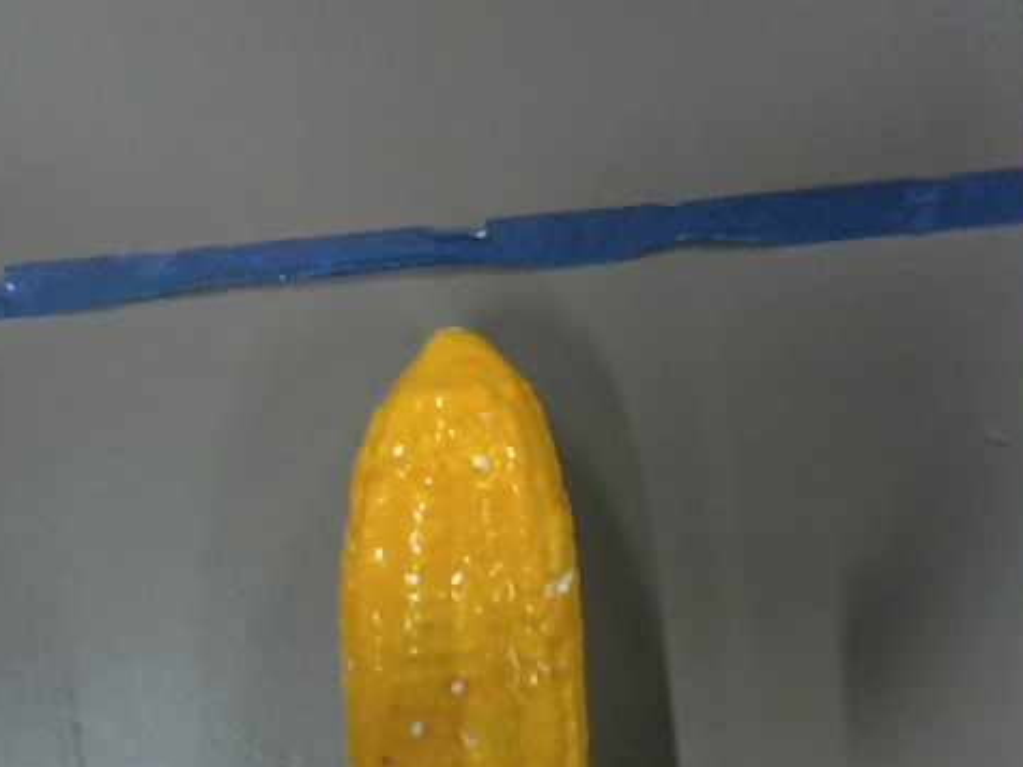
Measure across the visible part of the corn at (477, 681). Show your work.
Actual size ≈ 3.6 cm
Opposite edges: (347, 687), (581, 677)
Size in the image = √((581 − 347)² + (687 − 677)²) = 234 px
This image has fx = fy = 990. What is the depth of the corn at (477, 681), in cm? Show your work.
Distance = focal length × actual size ÷ size in the image = 990 × 3.6 ÷ 234 = 15.2 cm
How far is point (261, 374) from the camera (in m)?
0.183
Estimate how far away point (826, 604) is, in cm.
18.3
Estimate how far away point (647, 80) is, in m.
0.178
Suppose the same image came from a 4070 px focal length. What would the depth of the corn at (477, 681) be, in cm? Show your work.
Distance = focal length × actual size ÷ size in the image = 4070 × 3.6 ÷ 234 = 62.6 cm
